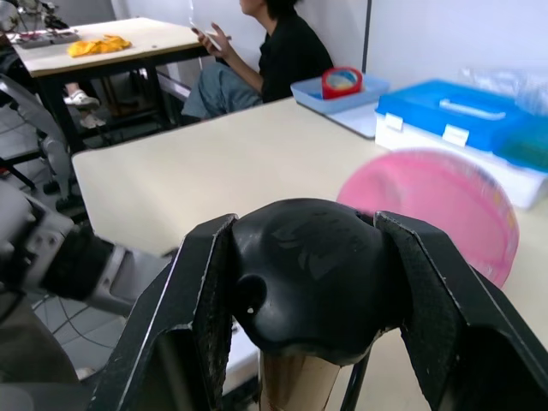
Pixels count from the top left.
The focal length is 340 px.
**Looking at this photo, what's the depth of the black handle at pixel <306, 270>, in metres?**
I'd say 0.072 metres.

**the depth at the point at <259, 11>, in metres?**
1.314 metres.

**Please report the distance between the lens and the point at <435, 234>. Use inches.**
2.9 inches.

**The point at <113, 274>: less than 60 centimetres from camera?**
yes

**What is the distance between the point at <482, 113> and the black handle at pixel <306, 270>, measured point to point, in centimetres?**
It's about 61.5 centimetres.

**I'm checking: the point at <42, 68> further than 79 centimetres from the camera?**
yes

